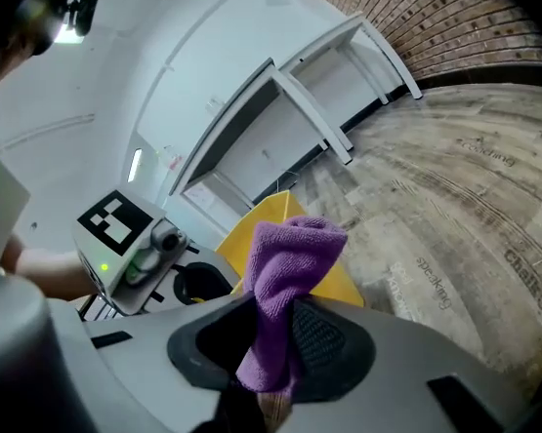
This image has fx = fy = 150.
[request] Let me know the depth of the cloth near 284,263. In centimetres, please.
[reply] The cloth near 284,263 sits about 9.4 centimetres away.
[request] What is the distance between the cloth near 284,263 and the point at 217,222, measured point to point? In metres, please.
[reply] 1.277 metres or so.
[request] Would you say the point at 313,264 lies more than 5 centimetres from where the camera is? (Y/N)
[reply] Y
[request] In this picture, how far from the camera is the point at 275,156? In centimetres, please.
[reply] 157.0 centimetres, roughly.
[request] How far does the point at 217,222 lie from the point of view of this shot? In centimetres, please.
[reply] 127.3 centimetres, roughly.
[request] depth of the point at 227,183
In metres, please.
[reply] Around 1.749 metres.
